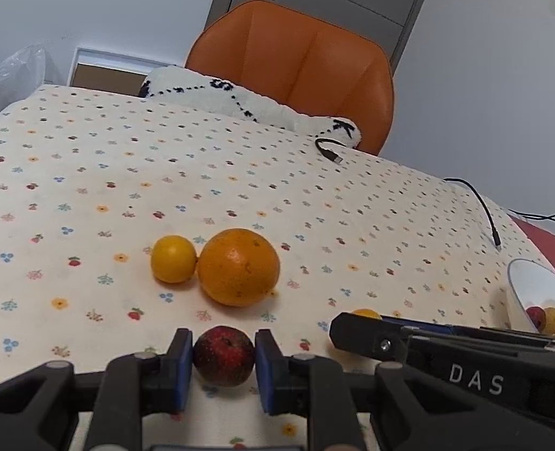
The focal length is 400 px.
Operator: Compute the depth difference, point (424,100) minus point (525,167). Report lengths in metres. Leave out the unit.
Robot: 0.487
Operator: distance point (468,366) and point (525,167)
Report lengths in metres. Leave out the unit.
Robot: 1.224
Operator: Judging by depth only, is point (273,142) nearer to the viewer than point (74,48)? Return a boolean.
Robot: True
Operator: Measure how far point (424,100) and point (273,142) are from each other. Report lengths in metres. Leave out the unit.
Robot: 1.349
